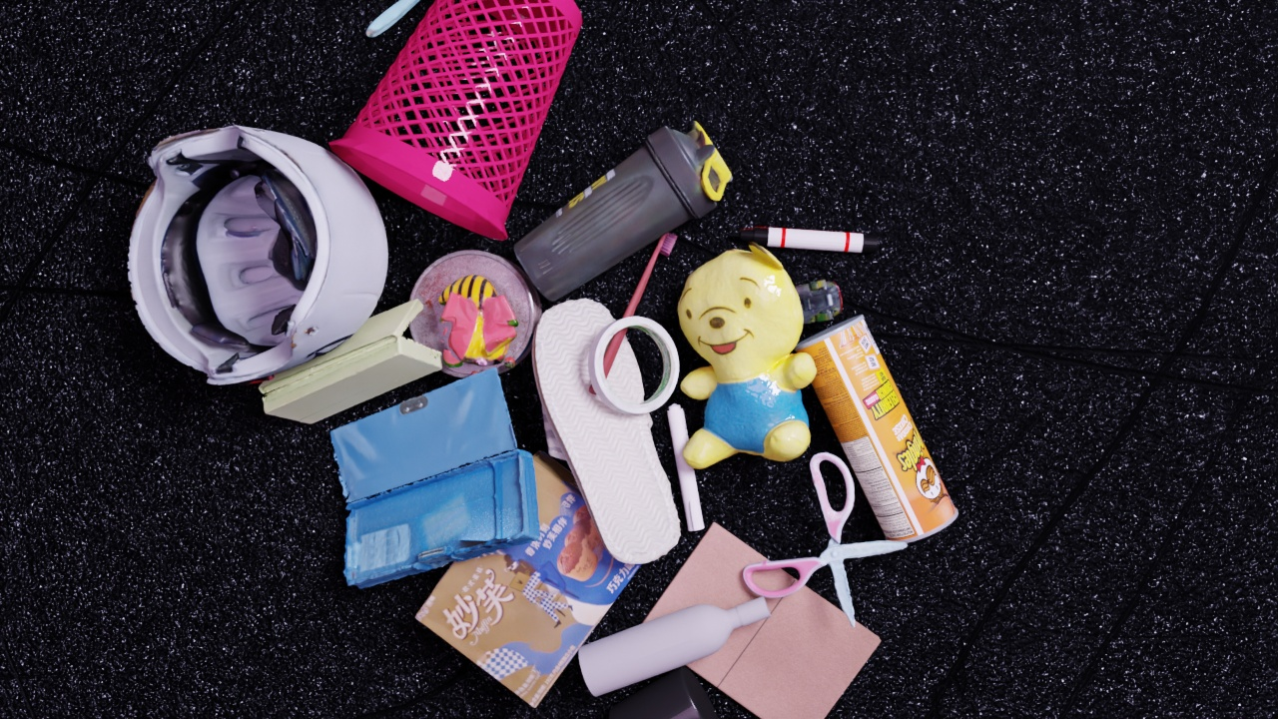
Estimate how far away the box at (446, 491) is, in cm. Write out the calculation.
Opposite edges: (347, 518), (532, 463)
Physical span across the line of sight ≈ 19.6 cm
Apparent span = √((532 - 347)² + (518 - 463)²) = 193 px
Focal length ≈ 920 px
Distance = focal length · physical span / apparent span = 920 · 19.6 / 193 = 93.4 cm
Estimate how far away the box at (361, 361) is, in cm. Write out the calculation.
Opposite edges: (264, 411), (423, 344)
Physical span across the line of sight ≈ 17.4 cm
Apparent span = √((423 - 264)² + (411 - 344)²) = 173 px
Distance = focal length · physical span / apparent span = 920 · 17.4 / 173 = 92.5 cm
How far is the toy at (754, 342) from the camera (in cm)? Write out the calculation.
Opposite edges: (751, 243), (764, 458)
Physical span across the line of sight ≈ 21.1 cm
Apparent span = √((764 - 751)² + (458 - 243)²) = 215 px
Distance = focal length · physical span / apparent span = 920 · 21.1 / 215 = 90.3 cm
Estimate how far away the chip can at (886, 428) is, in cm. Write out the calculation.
Opposite edges: (826, 328), (926, 536)
Physical span across the line of sight ≈ 22.8 cm
Apparent span = √((926 - 826)² + (536 - 328)²) = 231 px
Distance = focal length · physical span / apparent span = 920 · 22.8 / 231 = 90.8 cm
